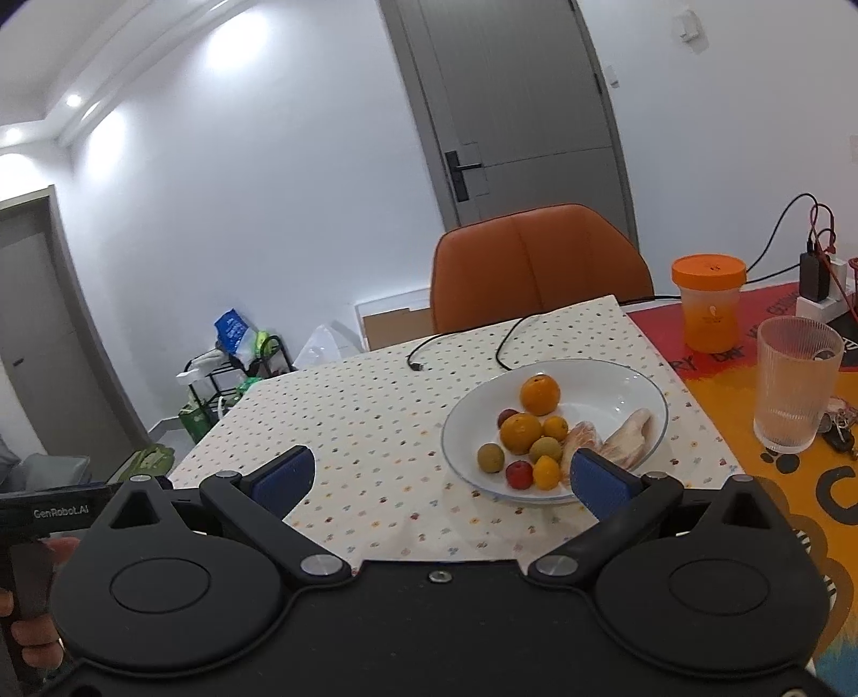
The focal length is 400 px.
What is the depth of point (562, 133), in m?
1.502
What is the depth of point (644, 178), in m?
1.376
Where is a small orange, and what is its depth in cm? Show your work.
Position in the image: (540, 393)
Edge pixels: (522, 404), (558, 386)
Apparent span = sqrt((558 - 522)^2 + (404 - 386)^2) = 40 px
Physical span ≈ 4.0 cm
Depth = focal length * physical span / apparent span = 400 * 4.0 / 40 = 40.0 cm
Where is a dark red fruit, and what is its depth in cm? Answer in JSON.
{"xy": [519, 473], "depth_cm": 30.8}
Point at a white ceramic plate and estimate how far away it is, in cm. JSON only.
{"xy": [603, 393], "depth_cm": 37.8}
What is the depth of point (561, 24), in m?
1.271
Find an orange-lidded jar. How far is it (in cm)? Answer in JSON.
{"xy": [710, 281], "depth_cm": 37.2}
